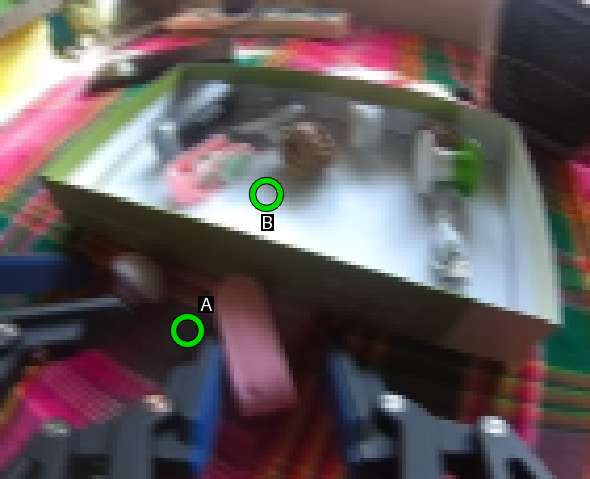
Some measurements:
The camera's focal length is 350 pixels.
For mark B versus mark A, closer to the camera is mark A.
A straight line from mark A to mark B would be eighty-three millimetres long.
